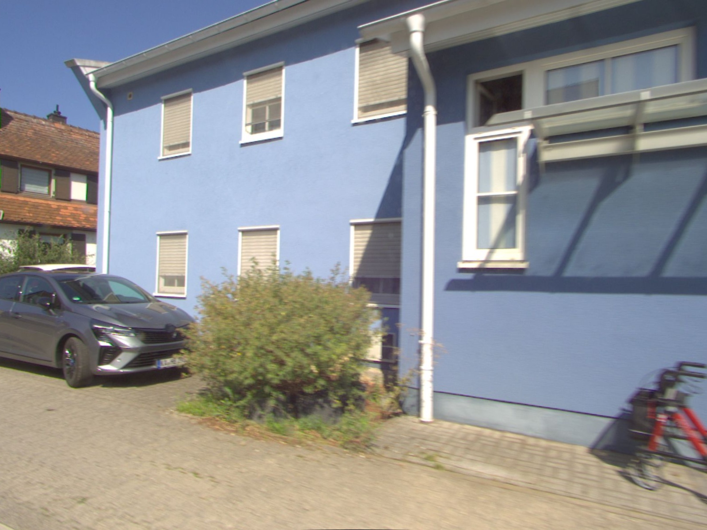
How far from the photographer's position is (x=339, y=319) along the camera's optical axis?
4466 mm

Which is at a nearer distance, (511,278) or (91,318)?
(511,278)

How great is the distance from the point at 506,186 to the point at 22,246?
1617cm

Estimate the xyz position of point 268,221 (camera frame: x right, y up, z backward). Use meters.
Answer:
(-1.49, 0.73, -7.64)

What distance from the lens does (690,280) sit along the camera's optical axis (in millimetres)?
3460

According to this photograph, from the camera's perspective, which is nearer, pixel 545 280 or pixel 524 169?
pixel 545 280

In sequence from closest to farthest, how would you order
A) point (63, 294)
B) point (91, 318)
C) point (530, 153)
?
point (530, 153)
point (91, 318)
point (63, 294)

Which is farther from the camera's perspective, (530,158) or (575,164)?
(530,158)

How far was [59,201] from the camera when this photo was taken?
16.9 metres

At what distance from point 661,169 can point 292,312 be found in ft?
11.2

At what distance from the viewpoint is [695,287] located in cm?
344

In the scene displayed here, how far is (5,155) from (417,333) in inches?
703

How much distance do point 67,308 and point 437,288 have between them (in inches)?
190

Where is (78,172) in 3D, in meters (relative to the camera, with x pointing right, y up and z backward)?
(-11.06, 3.57, -17.57)

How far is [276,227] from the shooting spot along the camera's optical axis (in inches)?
298

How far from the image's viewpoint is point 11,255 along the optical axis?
14.7 metres

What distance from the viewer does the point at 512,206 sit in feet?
14.3

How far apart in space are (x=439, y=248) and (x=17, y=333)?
601 cm

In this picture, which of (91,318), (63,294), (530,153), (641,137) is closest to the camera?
(641,137)

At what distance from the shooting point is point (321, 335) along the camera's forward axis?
401 cm

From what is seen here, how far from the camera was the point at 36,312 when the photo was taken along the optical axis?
5.89 metres

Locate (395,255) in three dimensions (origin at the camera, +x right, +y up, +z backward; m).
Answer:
(0.63, 0.13, -6.45)

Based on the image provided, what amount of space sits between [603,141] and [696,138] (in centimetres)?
64
